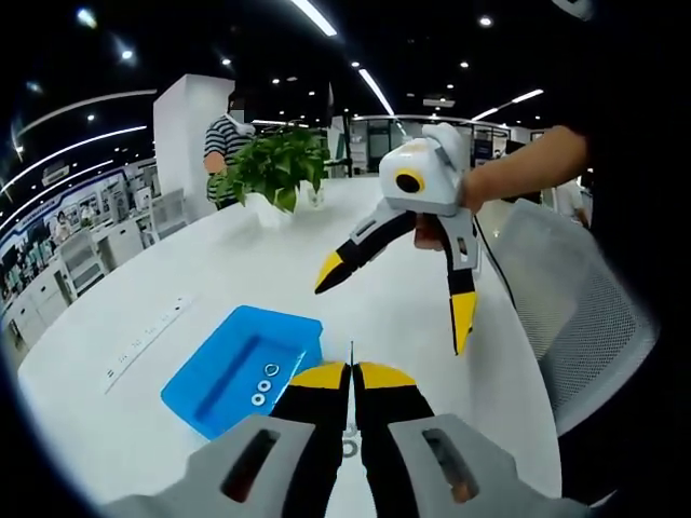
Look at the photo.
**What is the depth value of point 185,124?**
approximately 2016 mm

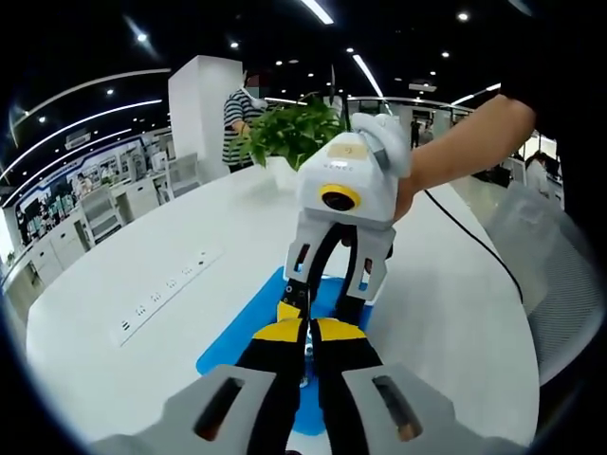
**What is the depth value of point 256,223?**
approximately 489 mm

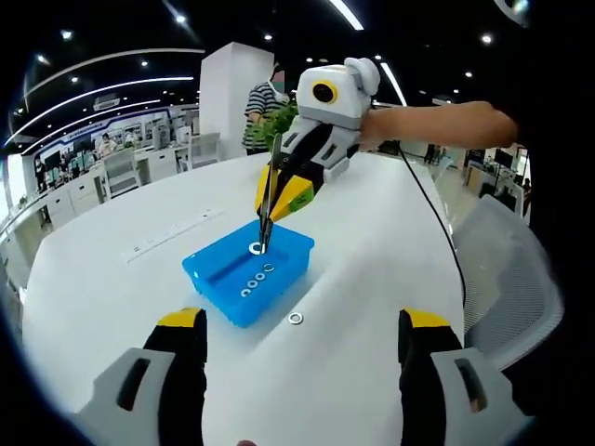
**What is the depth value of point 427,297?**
approximately 254 mm

